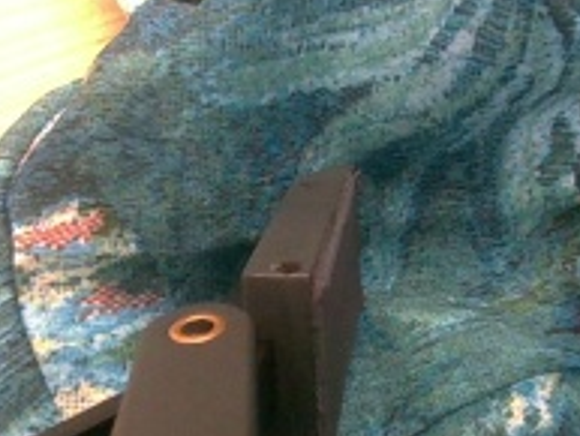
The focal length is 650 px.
From the camera, how far is the spot at pixel (x=575, y=133)? Answer in a sentence. -> Judging by eye, the spot at pixel (x=575, y=133) is 9.5 centimetres from the camera.
The spot at pixel (x=470, y=157) or the spot at pixel (x=28, y=22), farther from camera? Answer in a sentence. -> Between the spot at pixel (x=470, y=157) and the spot at pixel (x=28, y=22), the greater distance from the camera belongs to the spot at pixel (x=28, y=22).
Estimate the real-world distance between the spot at pixel (x=28, y=22) and the spot at pixel (x=470, y=157). Answer in a sentence. -> The actual distance between the spot at pixel (x=28, y=22) and the spot at pixel (x=470, y=157) is close to 10.1 centimetres.
Estimate depth: the spot at pixel (x=299, y=314). Answer in a sentence. -> Measured from the camera, the spot at pixel (x=299, y=314) is 7.3 centimetres away.
